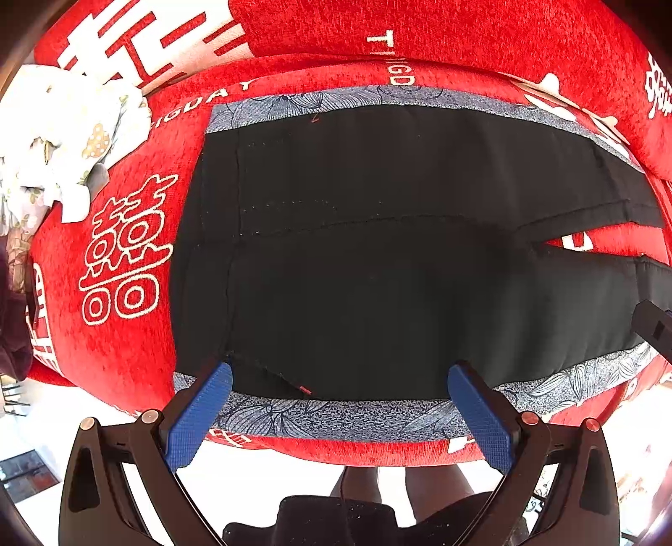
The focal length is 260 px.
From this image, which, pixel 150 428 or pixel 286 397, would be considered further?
pixel 286 397

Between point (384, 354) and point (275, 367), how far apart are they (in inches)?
2.72

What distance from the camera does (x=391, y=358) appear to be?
149 millimetres

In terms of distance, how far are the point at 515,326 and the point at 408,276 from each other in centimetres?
8.1

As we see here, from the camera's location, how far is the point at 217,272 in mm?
165

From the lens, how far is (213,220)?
17.6 cm

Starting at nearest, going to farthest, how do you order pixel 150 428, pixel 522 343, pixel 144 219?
pixel 150 428 → pixel 522 343 → pixel 144 219

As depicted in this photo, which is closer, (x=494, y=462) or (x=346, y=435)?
(x=494, y=462)

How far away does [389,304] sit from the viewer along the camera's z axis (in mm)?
152

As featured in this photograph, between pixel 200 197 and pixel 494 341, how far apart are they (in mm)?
241

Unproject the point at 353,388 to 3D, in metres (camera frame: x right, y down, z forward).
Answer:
(0.010, 0.063, 0.150)

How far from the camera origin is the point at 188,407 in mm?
70

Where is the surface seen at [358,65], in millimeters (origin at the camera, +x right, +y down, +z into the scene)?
(20, -214, 183)

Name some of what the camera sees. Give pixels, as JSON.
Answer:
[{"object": "red sofa seat", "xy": [122, 336]}]

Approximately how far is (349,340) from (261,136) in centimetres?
17.4

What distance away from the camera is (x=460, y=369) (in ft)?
0.336

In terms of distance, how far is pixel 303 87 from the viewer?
0.188 metres

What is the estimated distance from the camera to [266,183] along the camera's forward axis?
0.571 ft
